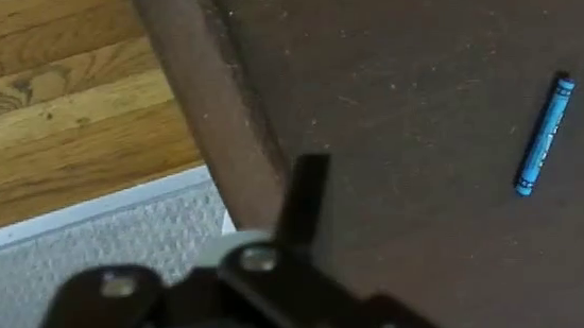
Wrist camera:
- camera depth of the short blue crayon-like marker @ column 546, row 134: 42cm
- pixel column 87, row 289–the short blue crayon-like marker @ column 546, row 134 distance: 36cm
- nearer item, pixel column 164, row 180 vs pixel column 274, row 265: Pixel column 274, row 265
